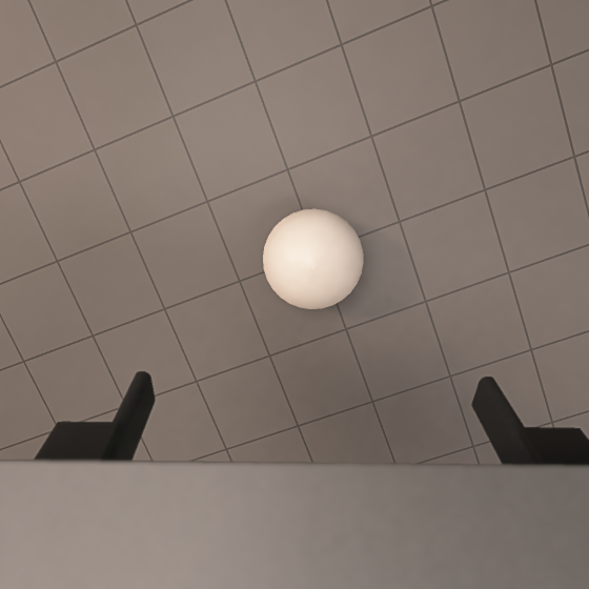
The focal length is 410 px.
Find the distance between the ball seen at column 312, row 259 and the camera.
20.8 centimeters
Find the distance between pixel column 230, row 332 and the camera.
27.6 centimeters
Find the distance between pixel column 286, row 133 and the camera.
25.1 centimeters
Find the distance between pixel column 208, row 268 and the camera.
26.8 centimeters
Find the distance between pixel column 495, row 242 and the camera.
25.7 centimeters
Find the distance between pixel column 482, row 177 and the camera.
25.1 centimeters
